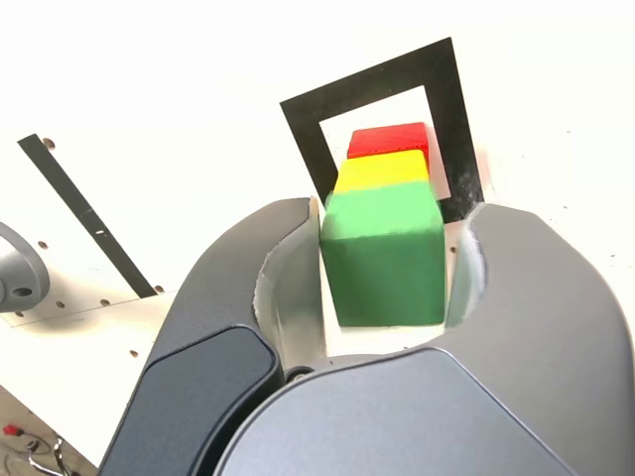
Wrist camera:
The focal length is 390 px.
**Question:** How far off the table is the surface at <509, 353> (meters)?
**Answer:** 0.18

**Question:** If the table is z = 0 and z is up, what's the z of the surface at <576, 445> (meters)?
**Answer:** 0.19

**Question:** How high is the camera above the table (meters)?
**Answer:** 0.23

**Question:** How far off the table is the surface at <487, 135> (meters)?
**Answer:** 0.00

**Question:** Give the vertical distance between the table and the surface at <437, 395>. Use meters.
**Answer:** 0.19

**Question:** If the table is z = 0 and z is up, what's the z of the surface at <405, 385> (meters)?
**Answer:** 0.19

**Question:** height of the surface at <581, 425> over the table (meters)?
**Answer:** 0.19

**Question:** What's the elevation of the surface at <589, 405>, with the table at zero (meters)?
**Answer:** 0.19

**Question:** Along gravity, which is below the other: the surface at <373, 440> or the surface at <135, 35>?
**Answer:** surface at <135, 35>

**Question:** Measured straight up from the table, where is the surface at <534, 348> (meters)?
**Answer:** 0.18

